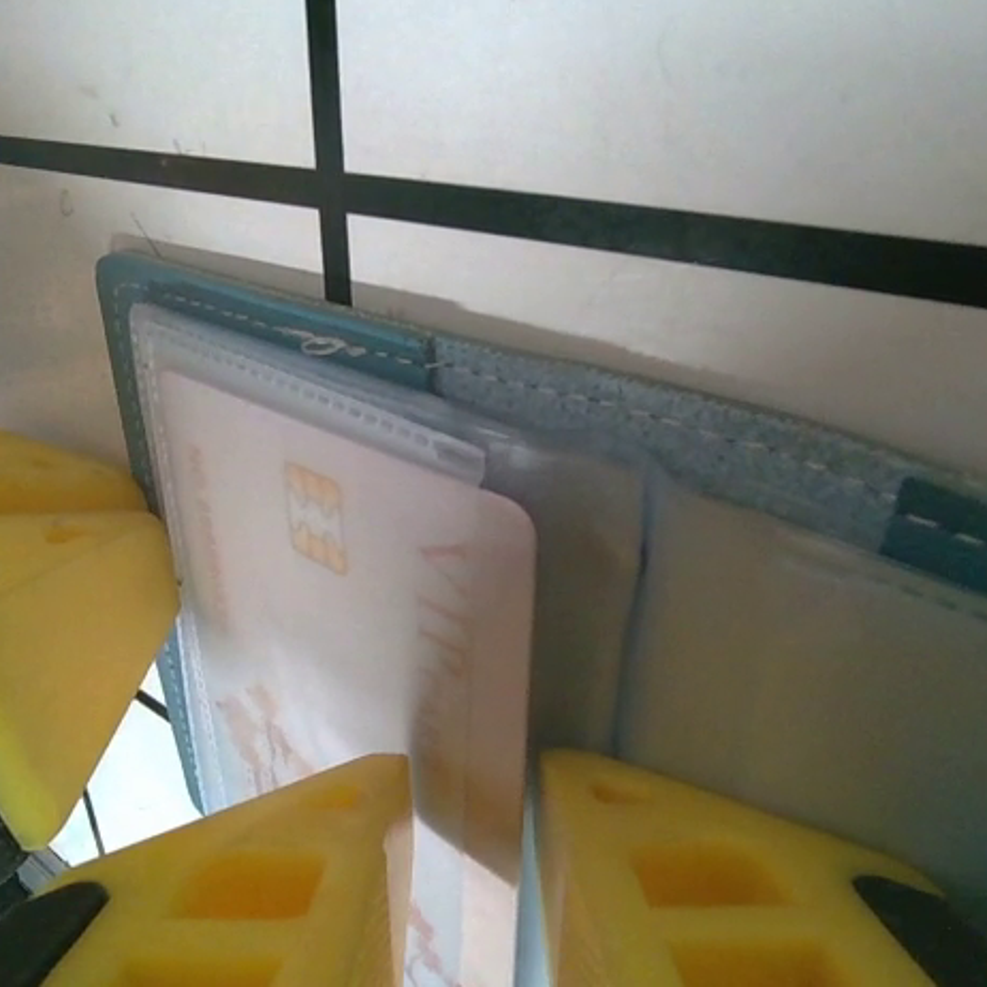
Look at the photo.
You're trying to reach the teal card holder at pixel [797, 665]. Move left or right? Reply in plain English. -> It's right for the teal card holder at pixel [797, 665].
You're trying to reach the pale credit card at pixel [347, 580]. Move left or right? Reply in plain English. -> It's left for the pale credit card at pixel [347, 580].
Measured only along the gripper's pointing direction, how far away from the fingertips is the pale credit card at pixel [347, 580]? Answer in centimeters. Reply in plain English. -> Something like 1.3 centimetres.
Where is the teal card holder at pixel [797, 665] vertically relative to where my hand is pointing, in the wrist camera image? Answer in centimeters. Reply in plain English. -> Target offset 2.7 centimetres up.
